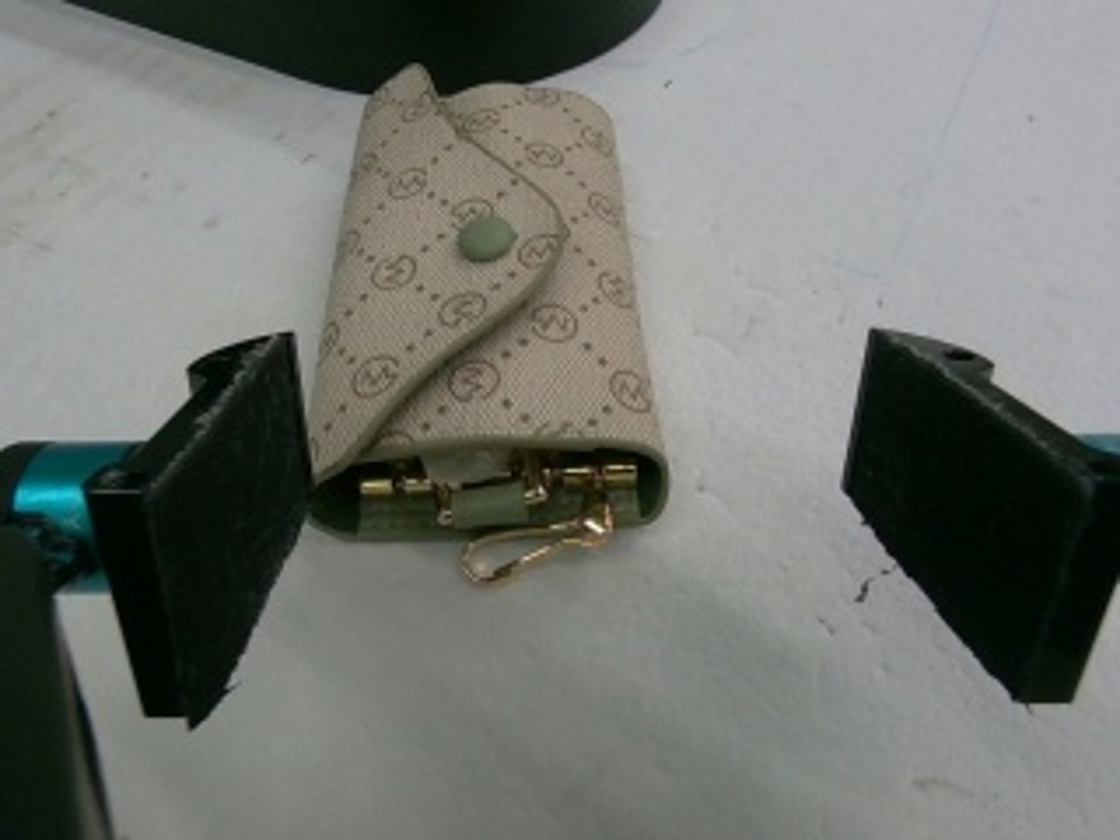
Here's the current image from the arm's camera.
width (the beige patterned key pouch at (484, 411)) - 0.057 m
estimated depth of the beige patterned key pouch at (484, 411) - 0.122 m
